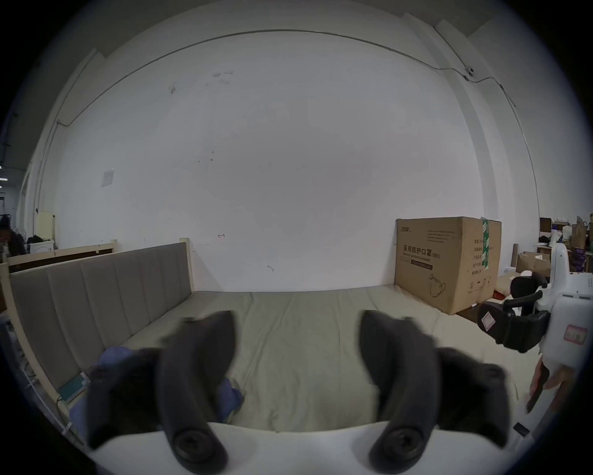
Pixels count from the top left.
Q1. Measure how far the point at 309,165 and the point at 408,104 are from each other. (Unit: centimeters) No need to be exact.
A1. 123 centimeters

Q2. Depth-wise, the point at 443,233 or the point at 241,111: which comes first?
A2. The point at 443,233

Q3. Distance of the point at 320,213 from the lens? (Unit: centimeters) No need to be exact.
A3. 114 centimeters

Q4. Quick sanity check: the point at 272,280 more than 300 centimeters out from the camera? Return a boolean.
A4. False

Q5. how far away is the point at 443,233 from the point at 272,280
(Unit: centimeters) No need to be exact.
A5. 108 centimeters

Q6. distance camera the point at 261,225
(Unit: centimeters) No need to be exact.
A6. 113 centimeters

